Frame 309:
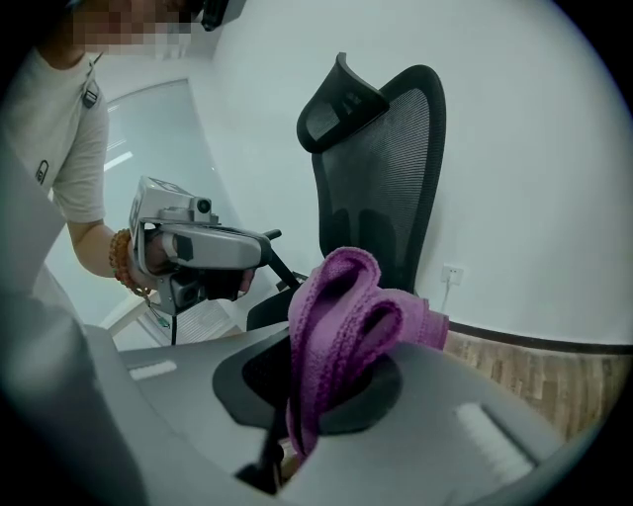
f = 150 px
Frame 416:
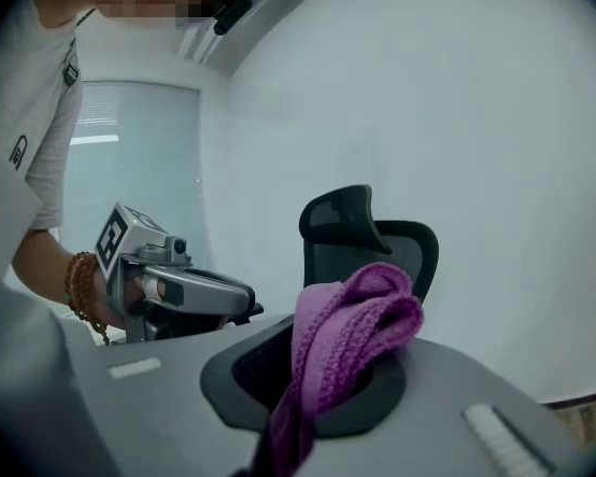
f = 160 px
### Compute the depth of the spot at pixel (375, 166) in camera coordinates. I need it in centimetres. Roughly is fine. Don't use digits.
sixty centimetres

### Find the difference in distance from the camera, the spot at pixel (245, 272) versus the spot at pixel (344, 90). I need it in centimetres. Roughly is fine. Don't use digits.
ninety centimetres

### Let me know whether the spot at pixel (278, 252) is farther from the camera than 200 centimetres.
no

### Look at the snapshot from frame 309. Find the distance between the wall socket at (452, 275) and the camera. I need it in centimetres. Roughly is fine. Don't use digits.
fifty centimetres

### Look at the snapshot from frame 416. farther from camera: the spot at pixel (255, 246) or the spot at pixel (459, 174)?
the spot at pixel (255, 246)

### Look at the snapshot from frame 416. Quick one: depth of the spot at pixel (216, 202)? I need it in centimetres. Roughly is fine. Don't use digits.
one hundred thirty-seven centimetres

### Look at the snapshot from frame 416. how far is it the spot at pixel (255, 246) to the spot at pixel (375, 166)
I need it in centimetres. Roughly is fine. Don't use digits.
one hundred six centimetres

